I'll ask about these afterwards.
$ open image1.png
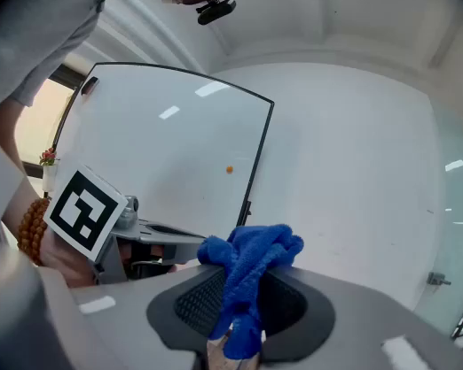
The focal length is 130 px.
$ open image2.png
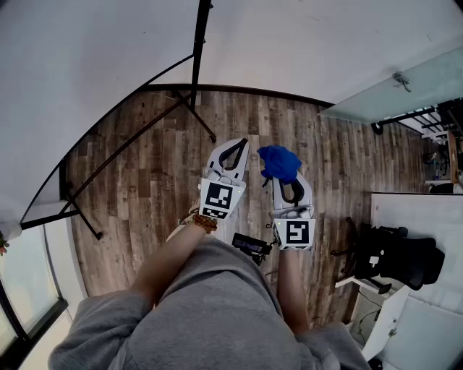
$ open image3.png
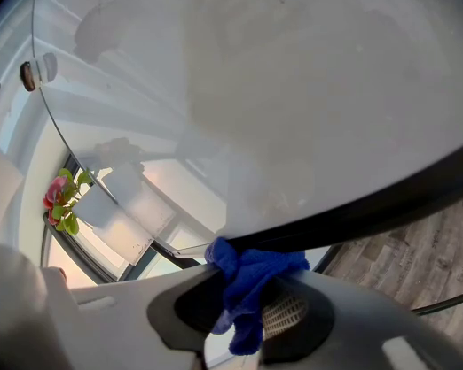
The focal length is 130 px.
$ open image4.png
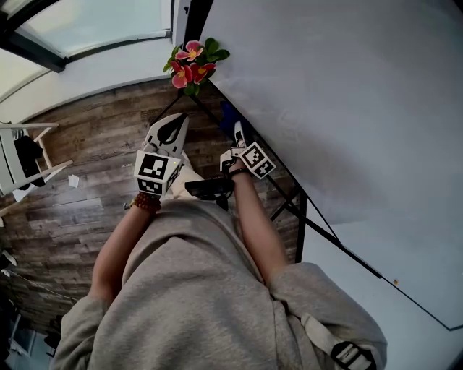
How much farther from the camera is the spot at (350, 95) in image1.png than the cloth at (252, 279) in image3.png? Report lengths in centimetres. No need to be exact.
62 cm
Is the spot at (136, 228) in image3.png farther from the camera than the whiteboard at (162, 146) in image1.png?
no
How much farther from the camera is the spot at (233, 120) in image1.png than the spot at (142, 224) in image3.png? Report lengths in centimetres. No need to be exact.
44 cm
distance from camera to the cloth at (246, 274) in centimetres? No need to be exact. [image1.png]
approx. 8 cm
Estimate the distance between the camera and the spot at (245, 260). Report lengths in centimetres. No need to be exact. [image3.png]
approx. 8 cm
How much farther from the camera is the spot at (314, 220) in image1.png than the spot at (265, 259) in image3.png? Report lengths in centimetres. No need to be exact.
61 cm
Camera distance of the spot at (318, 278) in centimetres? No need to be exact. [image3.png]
approx. 6 cm
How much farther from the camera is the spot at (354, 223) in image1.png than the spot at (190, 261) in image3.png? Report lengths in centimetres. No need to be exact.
25 cm
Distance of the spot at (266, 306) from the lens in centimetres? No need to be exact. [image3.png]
approx. 8 cm
